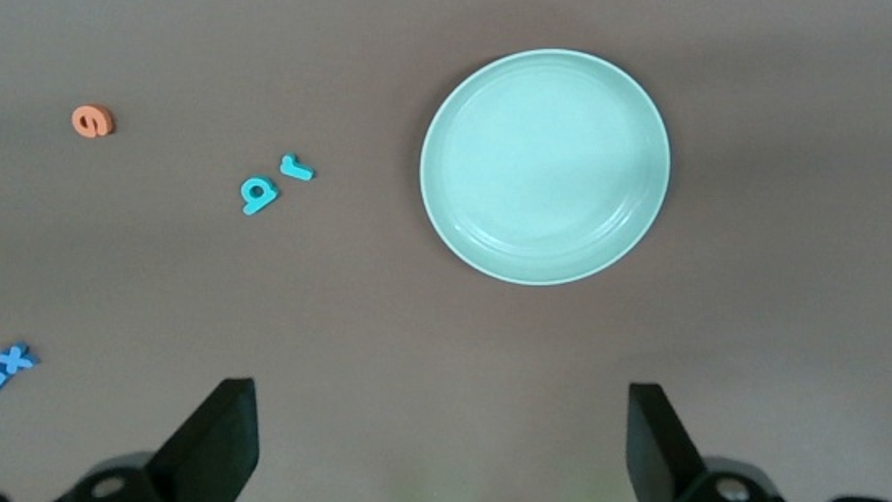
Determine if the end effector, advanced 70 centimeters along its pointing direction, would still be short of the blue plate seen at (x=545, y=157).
No
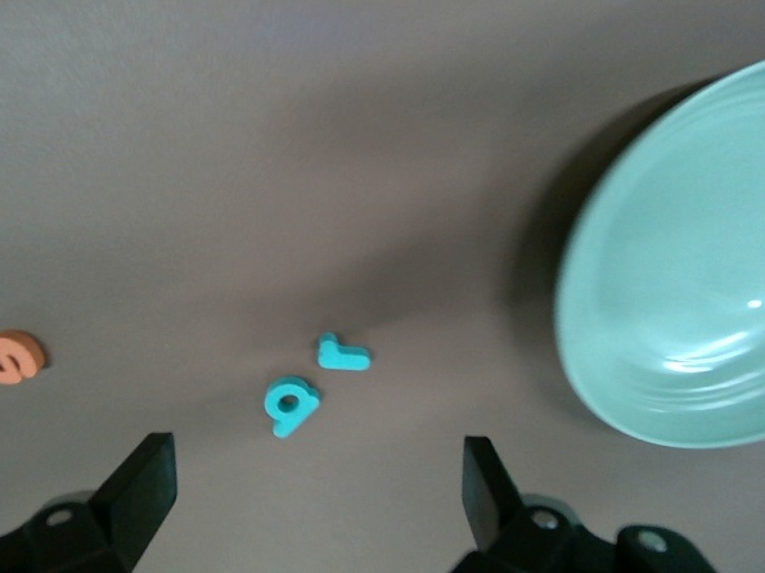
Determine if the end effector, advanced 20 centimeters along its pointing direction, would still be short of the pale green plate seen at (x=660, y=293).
No
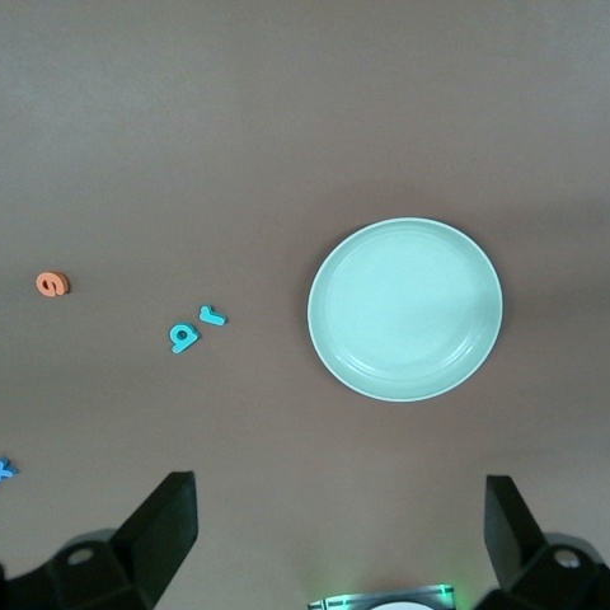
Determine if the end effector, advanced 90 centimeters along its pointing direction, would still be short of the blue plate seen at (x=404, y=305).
No
